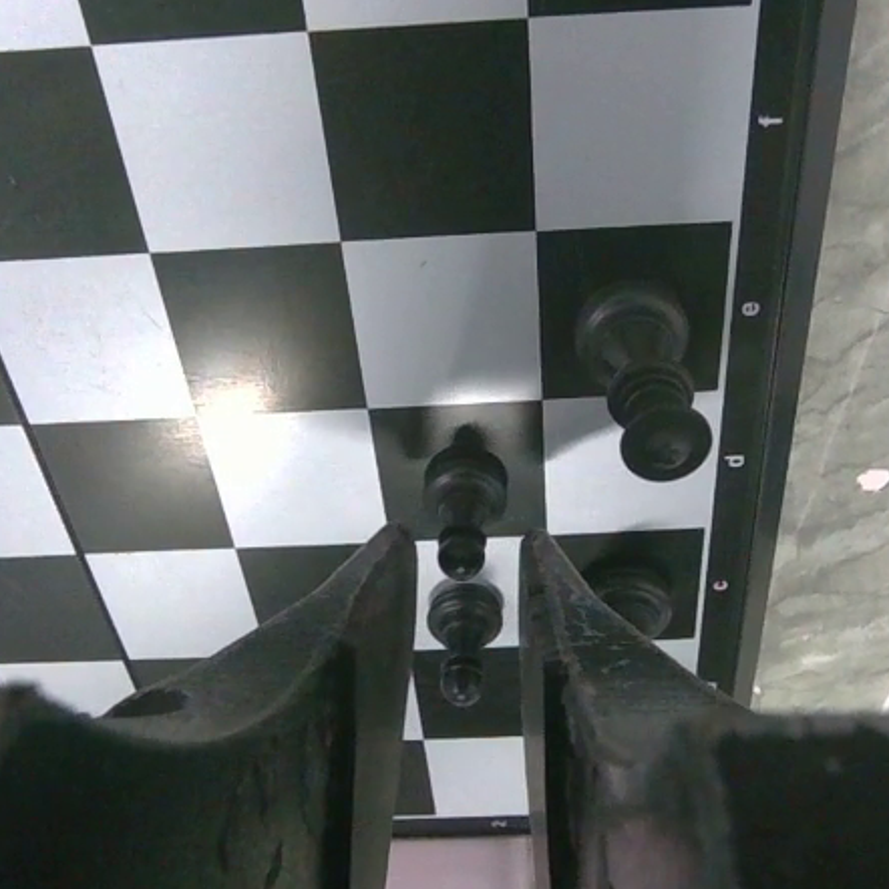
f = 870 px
Question: Give me the side offset to the black pawn at [632, 320], measured from the fingertips. (Unit: m)
Answer: Right by 0.027 meters.

Question: How much farther forward along the gripper's pointing direction is the black pawn at [632, 320] than the fingertips? (Unit: m)
Answer: 0.022 meters.

